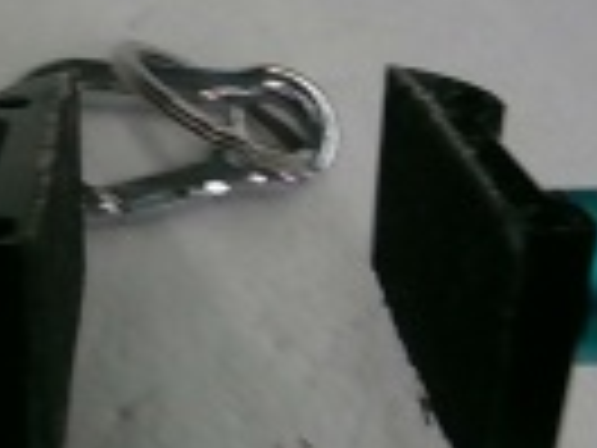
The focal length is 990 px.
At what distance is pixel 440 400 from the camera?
0.321ft

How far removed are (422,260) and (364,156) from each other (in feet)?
0.179

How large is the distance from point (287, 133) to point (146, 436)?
50 mm

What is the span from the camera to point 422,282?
0.331 ft

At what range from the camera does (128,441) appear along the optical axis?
12.1 centimetres

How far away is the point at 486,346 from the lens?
8.7 centimetres

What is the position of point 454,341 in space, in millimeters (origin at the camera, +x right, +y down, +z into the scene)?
(14, 11, 94)

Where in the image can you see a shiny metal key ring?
[201,119]

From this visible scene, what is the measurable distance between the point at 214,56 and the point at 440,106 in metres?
0.058

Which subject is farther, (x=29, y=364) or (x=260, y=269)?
(x=260, y=269)

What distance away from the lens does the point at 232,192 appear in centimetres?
14.1

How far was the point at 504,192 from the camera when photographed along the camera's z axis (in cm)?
8.6

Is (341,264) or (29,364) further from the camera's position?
(341,264)

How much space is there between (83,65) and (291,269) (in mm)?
42

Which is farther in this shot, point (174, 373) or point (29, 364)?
point (174, 373)

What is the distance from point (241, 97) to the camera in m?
0.146

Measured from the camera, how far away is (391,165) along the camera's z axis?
0.356 feet

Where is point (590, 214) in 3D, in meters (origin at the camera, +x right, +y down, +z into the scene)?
(0.023, -0.001, 0.083)
